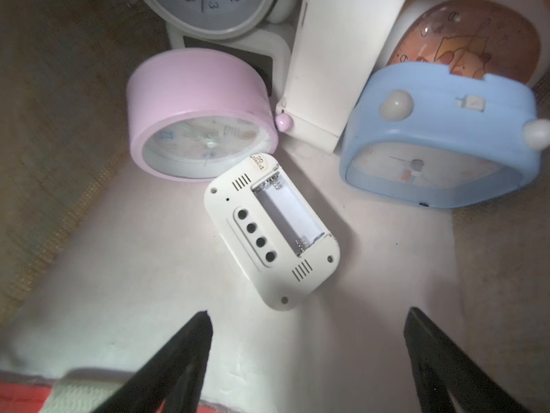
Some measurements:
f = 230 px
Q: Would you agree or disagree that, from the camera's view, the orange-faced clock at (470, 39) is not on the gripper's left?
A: agree
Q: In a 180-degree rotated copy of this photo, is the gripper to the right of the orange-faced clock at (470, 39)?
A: yes
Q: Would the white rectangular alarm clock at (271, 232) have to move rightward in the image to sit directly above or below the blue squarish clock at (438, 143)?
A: yes
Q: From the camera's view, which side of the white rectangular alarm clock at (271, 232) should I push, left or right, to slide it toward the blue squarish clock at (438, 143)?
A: left
